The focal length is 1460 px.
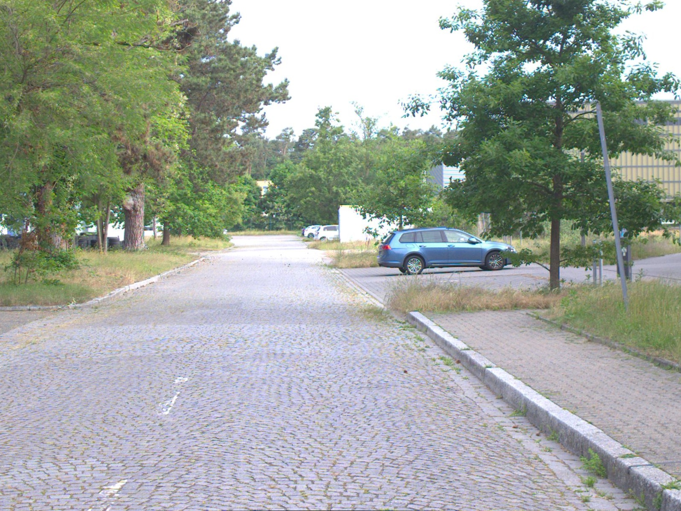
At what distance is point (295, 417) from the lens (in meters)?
11.8

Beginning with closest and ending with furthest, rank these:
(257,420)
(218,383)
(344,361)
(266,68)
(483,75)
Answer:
(257,420) → (218,383) → (344,361) → (483,75) → (266,68)

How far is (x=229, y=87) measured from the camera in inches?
2416

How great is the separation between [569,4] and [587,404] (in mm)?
14644

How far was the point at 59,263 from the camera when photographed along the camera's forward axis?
3368 centimetres

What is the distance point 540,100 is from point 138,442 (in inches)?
660

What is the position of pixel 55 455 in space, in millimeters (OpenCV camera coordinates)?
(-1933, 1345, 9881)

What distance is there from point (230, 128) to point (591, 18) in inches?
1382

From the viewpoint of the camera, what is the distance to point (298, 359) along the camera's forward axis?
56.1ft

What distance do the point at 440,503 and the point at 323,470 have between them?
3.43ft

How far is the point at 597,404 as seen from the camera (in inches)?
471

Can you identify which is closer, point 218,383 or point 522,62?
point 218,383

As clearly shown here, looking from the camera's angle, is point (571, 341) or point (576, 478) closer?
point (576, 478)

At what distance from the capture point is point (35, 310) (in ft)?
93.1

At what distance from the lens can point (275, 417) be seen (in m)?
11.7

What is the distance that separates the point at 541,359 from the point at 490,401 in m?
2.29

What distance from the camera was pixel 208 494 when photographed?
8.30 metres

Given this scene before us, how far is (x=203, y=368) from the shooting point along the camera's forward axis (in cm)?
1573

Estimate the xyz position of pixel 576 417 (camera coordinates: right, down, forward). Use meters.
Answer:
(1.81, 1.24, 11.24)

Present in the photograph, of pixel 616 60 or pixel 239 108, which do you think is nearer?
pixel 616 60

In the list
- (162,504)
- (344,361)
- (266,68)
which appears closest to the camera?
(162,504)

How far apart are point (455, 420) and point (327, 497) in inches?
157

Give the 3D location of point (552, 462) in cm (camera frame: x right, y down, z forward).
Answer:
(146, 141, 1004)
